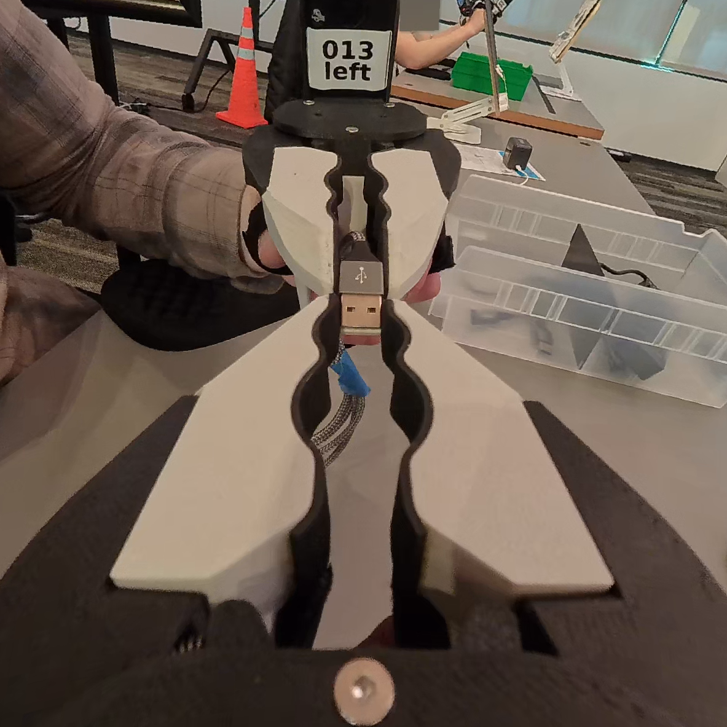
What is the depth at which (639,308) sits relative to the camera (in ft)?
1.31

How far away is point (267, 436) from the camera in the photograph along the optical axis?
86 mm

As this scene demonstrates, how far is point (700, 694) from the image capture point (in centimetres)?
5.4

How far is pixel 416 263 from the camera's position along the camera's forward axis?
0.16 meters

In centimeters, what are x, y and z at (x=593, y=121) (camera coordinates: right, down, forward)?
(82.3, -87.0, 174.2)

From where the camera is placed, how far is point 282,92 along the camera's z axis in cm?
202.4

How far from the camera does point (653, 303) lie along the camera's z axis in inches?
15.43

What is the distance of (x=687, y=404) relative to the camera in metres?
0.45

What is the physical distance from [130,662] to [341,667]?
0.95 inches

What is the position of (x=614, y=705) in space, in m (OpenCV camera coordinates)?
(0.025, 0.033, 0.050)

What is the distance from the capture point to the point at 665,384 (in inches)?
17.72

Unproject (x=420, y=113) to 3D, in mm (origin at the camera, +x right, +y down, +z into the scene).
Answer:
(27, -122, 235)

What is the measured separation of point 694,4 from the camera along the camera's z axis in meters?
3.97
